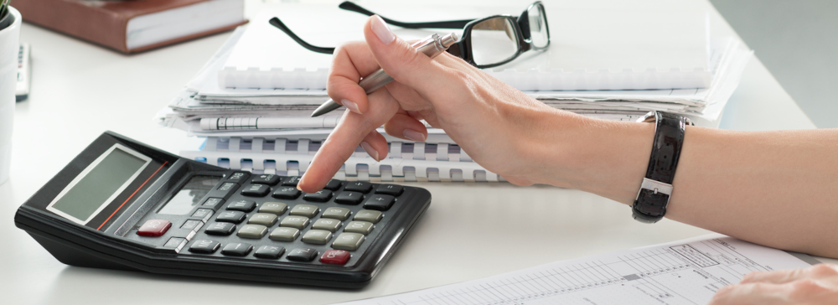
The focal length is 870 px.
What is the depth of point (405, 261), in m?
0.416
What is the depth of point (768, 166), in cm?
42.6
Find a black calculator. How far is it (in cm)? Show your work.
Position in the image: (215, 219)
Endpoints: (24, 205), (406, 232)
Apparent span = √((406 − 24)² + (232 − 205)²) = 383 px
Actual span ≈ 18.2 cm
Distance from the camera = focal length × actual span ÷ apparent span = 870 × 18.2 ÷ 383 = 41.3 cm
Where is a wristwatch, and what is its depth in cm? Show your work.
Position in the image: (659, 166)
Endpoints: (647, 223), (672, 113)
Apparent span = √((672 − 647)² + (223 − 113)²) = 113 px
Actual span ≈ 5.6 cm
Distance from the camera = focal length × actual span ÷ apparent span = 870 × 5.6 ÷ 113 = 43.1 cm
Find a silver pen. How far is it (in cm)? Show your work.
Position in the image: (384, 78)
Endpoints: (312, 116), (456, 34)
Apparent span = √((456 − 312)² + (116 − 34)²) = 166 px
Actual span ≈ 8.0 cm
Distance from the camera = focal length × actual span ÷ apparent span = 870 × 8.0 ÷ 166 = 41.9 cm
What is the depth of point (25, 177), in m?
0.508
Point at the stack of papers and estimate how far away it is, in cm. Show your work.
Position in the image: (299, 103)
Endpoints: (161, 111), (735, 86)
Apparent span = √((735 − 161)² + (111 − 86)²) = 575 px
Actual span ≈ 32.6 cm
Distance from the camera = focal length × actual span ÷ apparent span = 870 × 32.6 ÷ 575 = 49.3 cm
